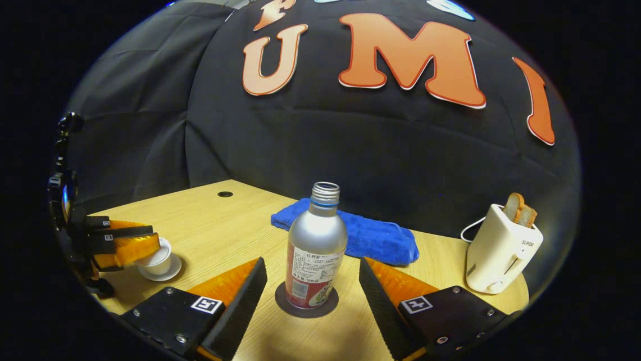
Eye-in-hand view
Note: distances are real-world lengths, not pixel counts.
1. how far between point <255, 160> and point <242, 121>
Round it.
Roughly 16 centimetres.
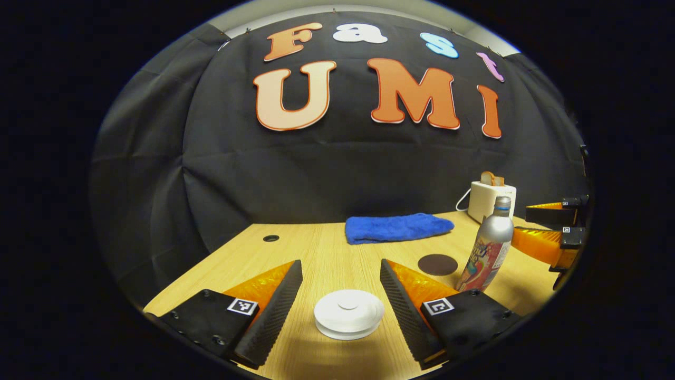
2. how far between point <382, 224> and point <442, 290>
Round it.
Roughly 49 centimetres.
